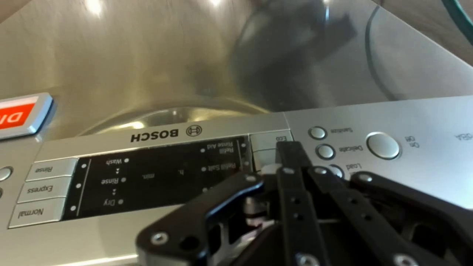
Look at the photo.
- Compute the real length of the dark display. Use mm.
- 117 mm
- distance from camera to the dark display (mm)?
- 175 mm
